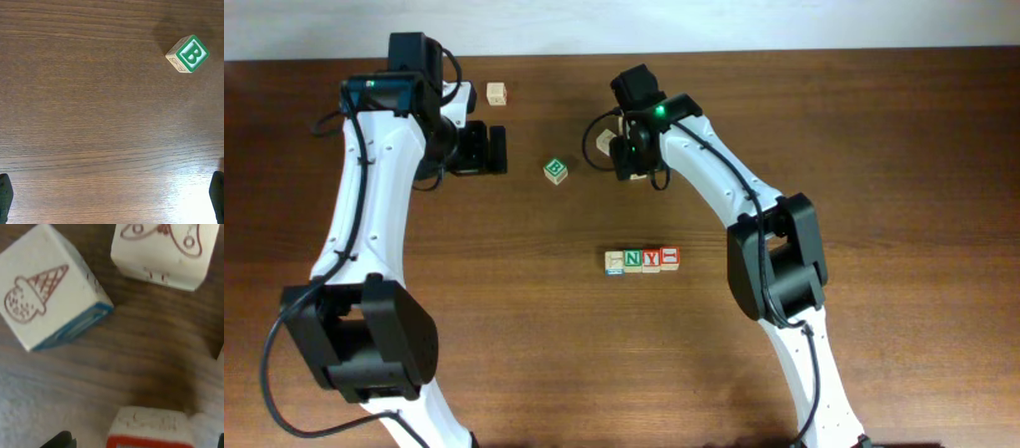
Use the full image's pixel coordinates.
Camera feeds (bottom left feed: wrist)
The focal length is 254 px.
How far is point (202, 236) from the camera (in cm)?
7.8
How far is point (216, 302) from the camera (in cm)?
10.9
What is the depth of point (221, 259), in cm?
10.7
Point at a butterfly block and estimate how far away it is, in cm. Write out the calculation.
Position in the image: (165, 241)
Edges: (114, 233), (212, 253)
Apparent size = √((212 − 114)² + (253 − 233)²) = 100 px
Actual size ≈ 3.2 cm
Depth = focal length × actual size ÷ apparent size = 254 × 3.2 ÷ 100 = 8.1 cm
